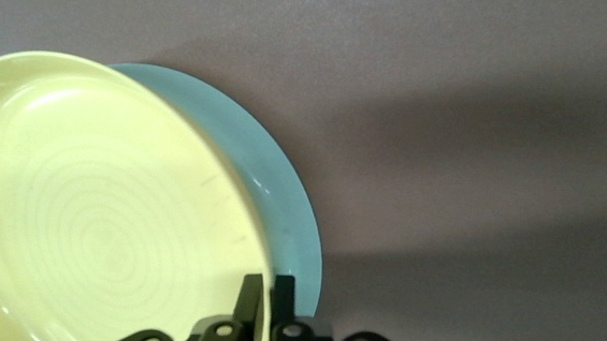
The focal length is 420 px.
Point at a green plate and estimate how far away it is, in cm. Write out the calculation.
Position in the image: (279, 187)
Endpoints: (168, 69), (321, 274)
Size in the image = √((321 - 168)² + (274 - 69)²) = 256 px
Actual size ≈ 11.6 cm
Depth = focal length × actual size / size in the image = 420 × 11.6 / 256 = 19.0 cm
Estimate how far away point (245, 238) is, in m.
0.17
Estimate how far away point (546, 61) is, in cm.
14.1
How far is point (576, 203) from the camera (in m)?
0.15
